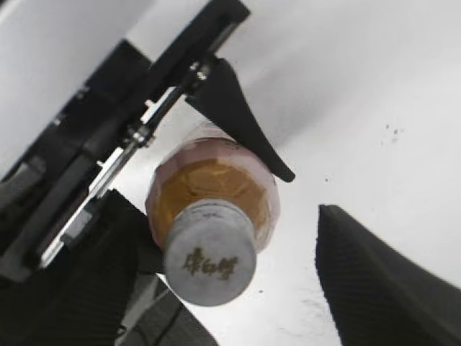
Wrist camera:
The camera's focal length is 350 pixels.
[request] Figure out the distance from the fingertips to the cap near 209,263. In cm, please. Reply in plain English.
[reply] From the fingertips, the distance to the cap near 209,263 comes to 1.4 cm.
